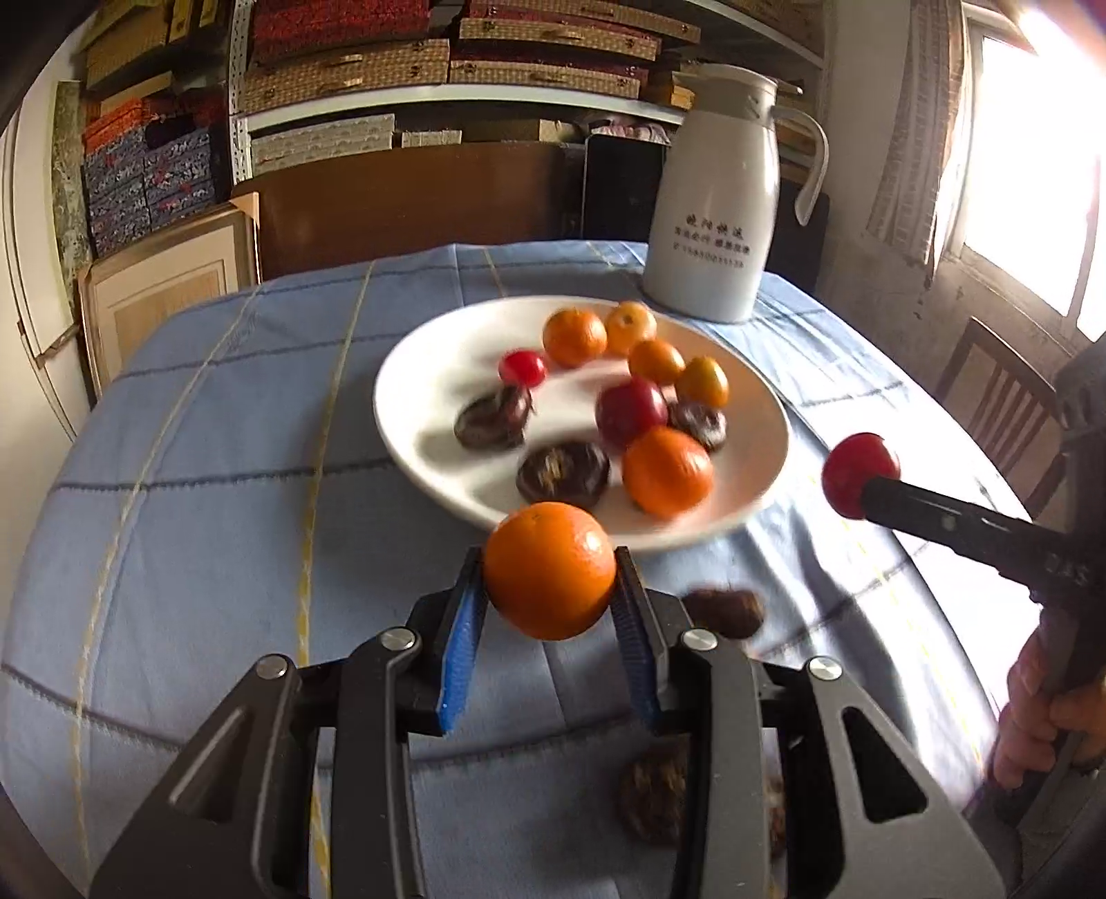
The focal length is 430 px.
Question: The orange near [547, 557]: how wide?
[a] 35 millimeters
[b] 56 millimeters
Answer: a

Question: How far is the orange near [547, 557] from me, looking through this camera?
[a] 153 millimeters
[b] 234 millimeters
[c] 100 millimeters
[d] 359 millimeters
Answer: c

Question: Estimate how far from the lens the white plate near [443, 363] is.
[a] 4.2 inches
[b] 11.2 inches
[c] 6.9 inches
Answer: b

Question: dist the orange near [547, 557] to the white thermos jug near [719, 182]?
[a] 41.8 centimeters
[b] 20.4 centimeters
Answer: a

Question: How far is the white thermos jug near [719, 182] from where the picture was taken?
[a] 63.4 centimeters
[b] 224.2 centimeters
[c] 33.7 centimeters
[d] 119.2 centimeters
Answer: c

